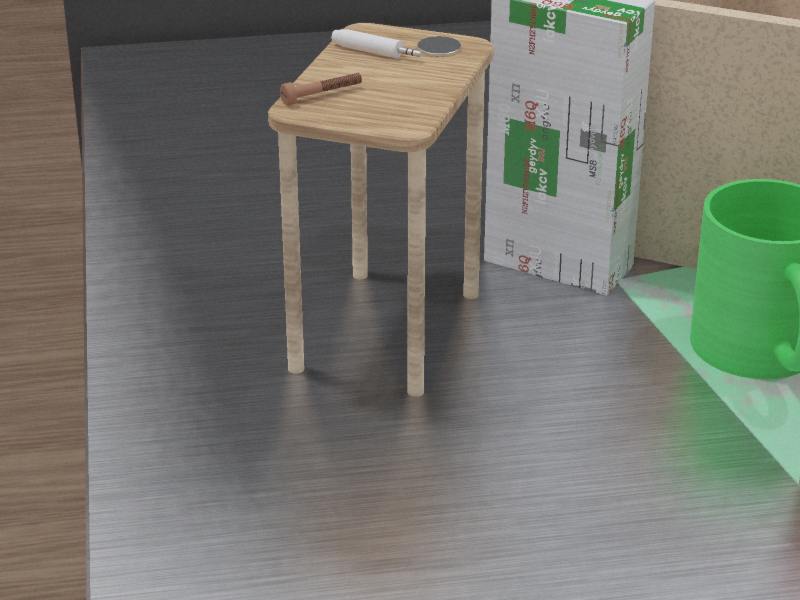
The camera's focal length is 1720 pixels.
Tell me how far into the scene the plug located at (372,43) sits, measured from the camera. -> 37.4 inches
From the camera, how far is the box located at (566,137)? -> 39.8 inches
What's the distance to the surface at (97,476) from the camera position? -> 35.4 inches
Has the coin located at (439,46) got more than 20 inches of space between it and the camera? -> yes
Relative to the camera, is the surface at (115,40) farther off than the bolt located at (316,87)? -> yes
